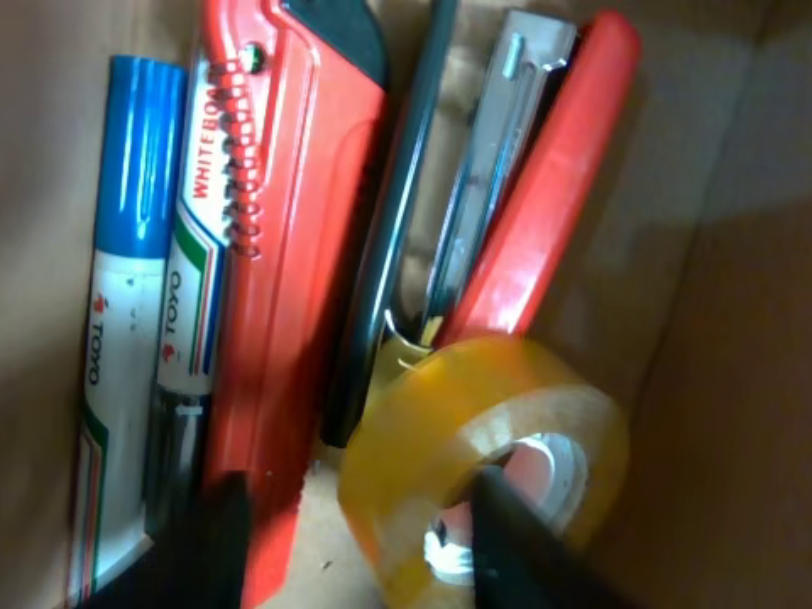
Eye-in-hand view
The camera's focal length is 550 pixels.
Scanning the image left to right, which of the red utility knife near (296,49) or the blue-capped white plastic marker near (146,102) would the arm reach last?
the red utility knife

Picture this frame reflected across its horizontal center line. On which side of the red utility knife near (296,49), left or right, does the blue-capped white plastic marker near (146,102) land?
left

